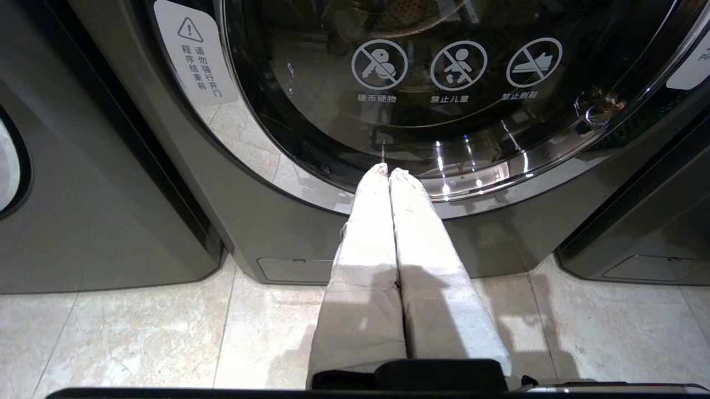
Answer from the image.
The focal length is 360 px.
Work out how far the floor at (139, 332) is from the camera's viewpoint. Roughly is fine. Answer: approx. 753 millimeters
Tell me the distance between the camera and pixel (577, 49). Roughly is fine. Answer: approx. 341 millimeters
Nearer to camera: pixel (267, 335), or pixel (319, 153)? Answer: pixel (319, 153)
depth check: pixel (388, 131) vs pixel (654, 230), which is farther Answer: pixel (654, 230)
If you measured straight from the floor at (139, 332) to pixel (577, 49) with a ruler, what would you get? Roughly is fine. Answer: approx. 885 millimeters
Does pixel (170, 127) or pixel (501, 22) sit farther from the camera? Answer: pixel (170, 127)
